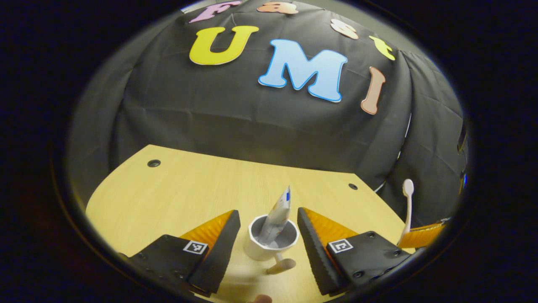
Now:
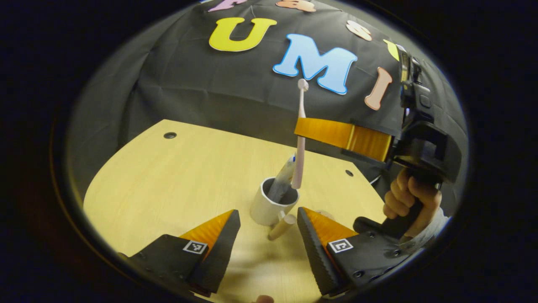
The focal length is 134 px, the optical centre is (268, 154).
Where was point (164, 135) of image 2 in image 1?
[148, 163]
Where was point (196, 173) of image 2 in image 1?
[181, 207]
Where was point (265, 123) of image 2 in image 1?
[256, 142]
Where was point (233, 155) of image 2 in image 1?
[222, 183]
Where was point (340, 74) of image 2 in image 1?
[332, 79]
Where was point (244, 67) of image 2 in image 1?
[227, 82]
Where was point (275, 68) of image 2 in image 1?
[260, 80]
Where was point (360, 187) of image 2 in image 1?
[366, 200]
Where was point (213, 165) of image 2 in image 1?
[199, 197]
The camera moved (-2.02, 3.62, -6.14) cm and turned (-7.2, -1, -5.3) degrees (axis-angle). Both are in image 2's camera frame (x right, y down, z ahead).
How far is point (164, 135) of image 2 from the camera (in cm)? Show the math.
Same point in image 1: (148, 163)
Lens distortion: too large to triangulate
Depth by eye ≈ 43.9 cm
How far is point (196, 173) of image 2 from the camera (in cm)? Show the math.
Same point in image 1: (181, 207)
Lens distortion: too large to triangulate
Depth by eye ≈ 34.3 cm
